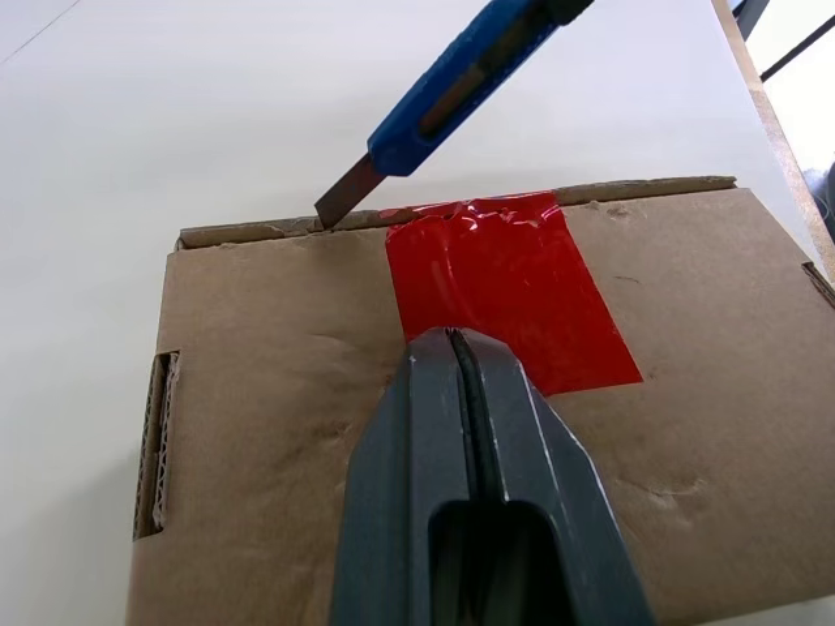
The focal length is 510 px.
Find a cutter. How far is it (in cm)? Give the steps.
Pixel: (450, 78)
Opposite edges: (422, 74), (465, 120)
Size in the image = sqrt((465 - 422)^2 + (120 - 74)^2) = 63 px
Physical size: about 1.2 cm
Depth = focal length * physical size / size in the image = 510 * 1.2 / 63 = 9.7 cm
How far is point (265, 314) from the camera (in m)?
0.104
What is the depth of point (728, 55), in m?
0.264
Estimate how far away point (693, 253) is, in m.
0.124
